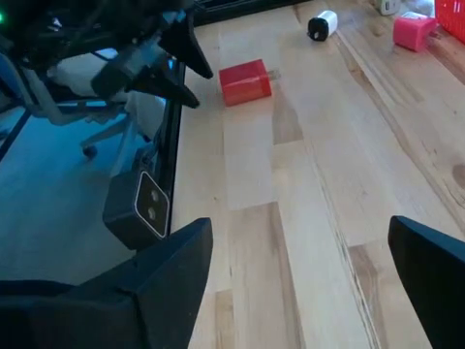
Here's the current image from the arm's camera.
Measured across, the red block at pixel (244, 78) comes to 2.2 in.
